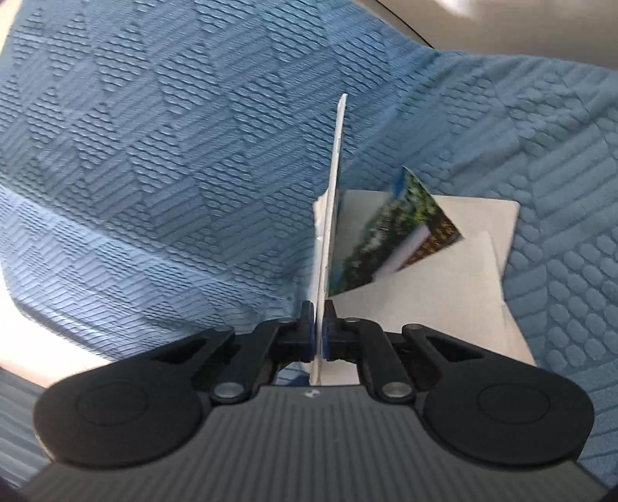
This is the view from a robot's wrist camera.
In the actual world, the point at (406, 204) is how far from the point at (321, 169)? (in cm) 12.4 cm
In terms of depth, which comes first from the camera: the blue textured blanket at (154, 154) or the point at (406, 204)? The point at (406, 204)
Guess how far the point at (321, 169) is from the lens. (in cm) 31.9 cm
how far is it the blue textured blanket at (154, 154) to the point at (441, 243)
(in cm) 28.7 cm
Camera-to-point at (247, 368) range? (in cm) 6.4 cm
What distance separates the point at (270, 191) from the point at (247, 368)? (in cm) 26.9 cm
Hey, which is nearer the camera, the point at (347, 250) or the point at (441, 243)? The point at (441, 243)
